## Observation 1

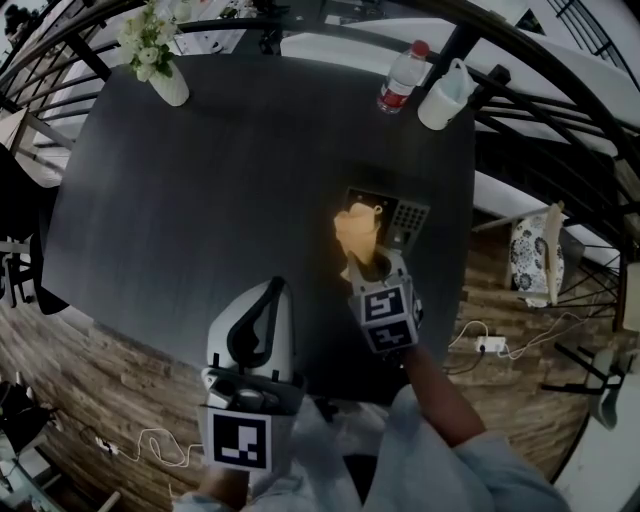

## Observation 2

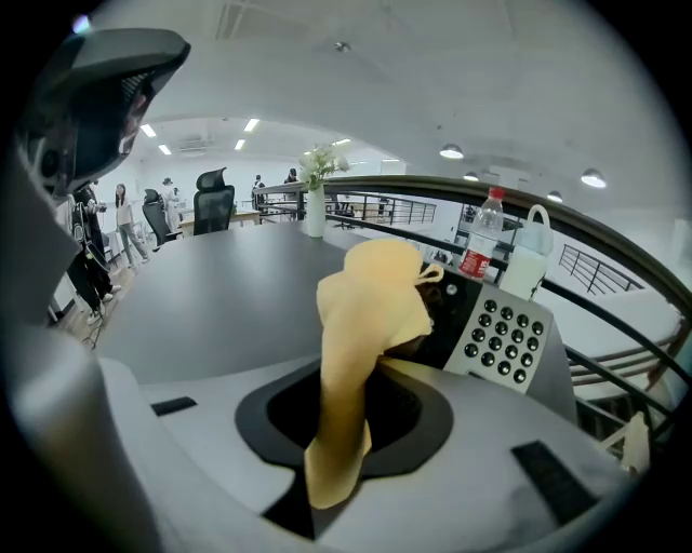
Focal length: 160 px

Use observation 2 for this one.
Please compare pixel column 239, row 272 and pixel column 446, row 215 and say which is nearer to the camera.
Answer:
Pixel column 239, row 272, it seems.
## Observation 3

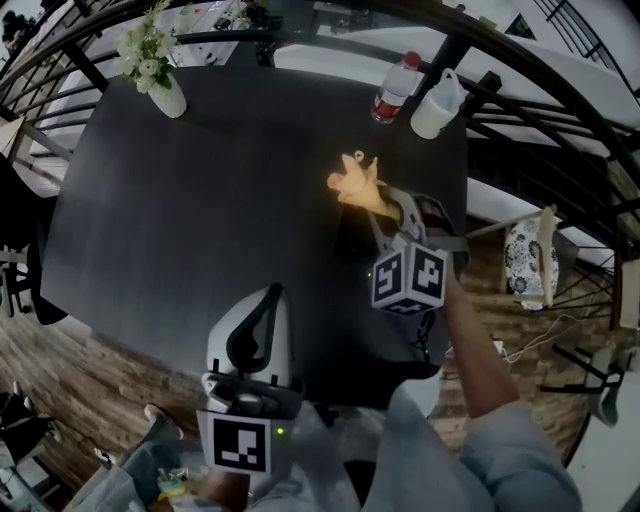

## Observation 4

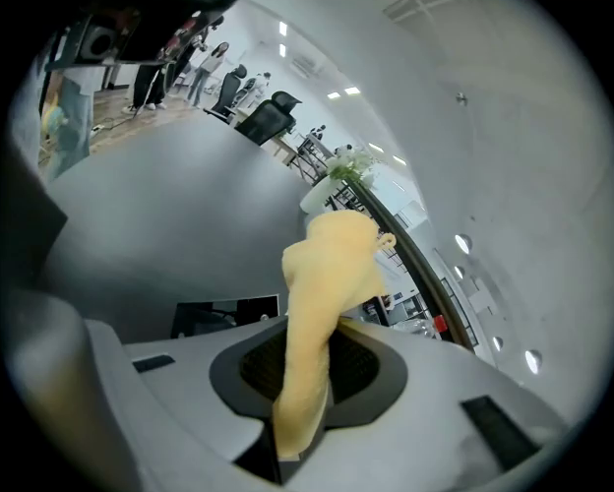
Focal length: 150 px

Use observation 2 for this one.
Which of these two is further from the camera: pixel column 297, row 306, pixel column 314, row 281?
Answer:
pixel column 314, row 281
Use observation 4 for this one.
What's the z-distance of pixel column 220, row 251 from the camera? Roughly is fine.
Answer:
252 mm.
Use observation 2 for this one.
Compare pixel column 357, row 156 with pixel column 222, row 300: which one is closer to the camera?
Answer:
Pixel column 222, row 300 is in front.
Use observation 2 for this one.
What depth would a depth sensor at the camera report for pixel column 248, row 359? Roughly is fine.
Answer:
That's 156 mm.
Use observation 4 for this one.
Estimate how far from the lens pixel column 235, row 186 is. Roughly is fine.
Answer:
391 mm from the camera.
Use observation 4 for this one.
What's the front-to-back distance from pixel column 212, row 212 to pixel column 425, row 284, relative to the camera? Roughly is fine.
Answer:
Estimated 116 mm.
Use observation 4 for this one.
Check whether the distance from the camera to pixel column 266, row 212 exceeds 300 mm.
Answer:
yep
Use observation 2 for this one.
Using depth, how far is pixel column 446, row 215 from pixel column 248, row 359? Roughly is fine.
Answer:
My estimate is 7915 mm.
